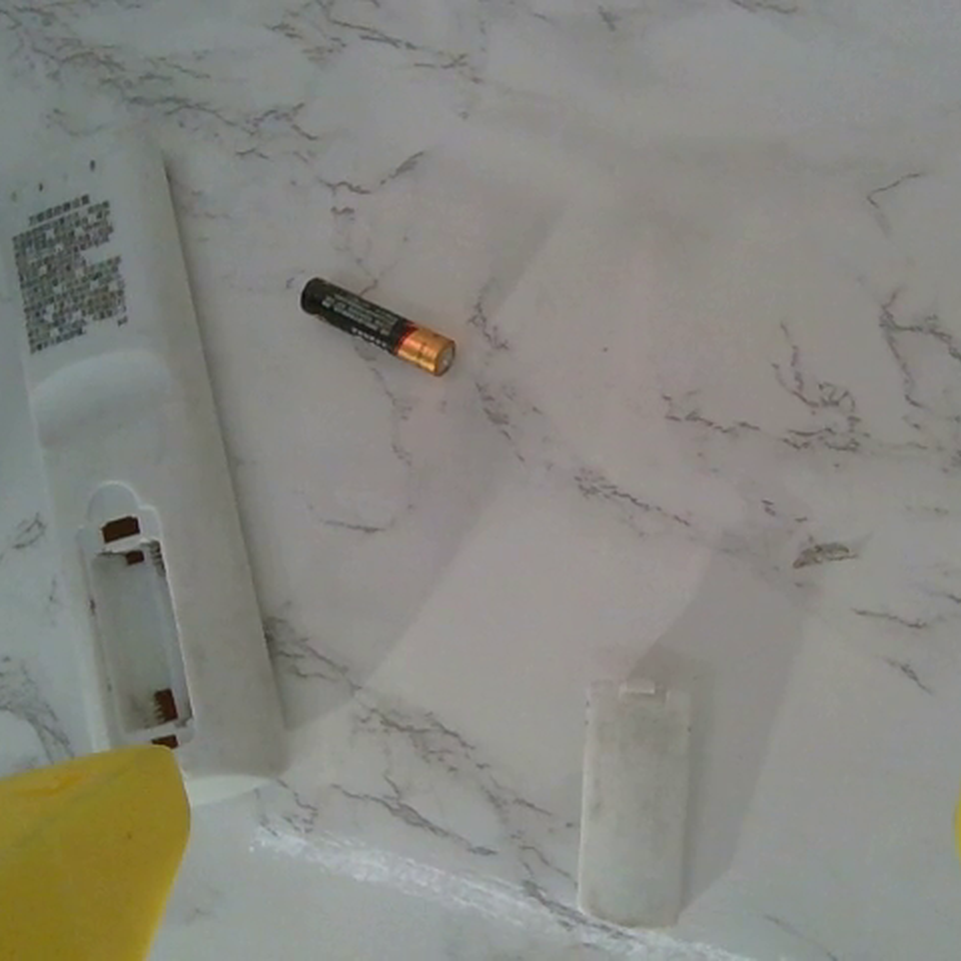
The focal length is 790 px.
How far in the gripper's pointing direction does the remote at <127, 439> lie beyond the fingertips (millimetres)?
It's 119 millimetres.

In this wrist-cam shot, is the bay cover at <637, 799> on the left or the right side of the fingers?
Right, I think.

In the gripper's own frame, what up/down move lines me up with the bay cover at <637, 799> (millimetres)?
Move 74 millimetres down.

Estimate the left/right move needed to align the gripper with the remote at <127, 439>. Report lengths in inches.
Looks like 4.6 inches left.

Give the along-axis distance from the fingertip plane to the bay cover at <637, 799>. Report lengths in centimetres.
I'd say 6.9 centimetres.

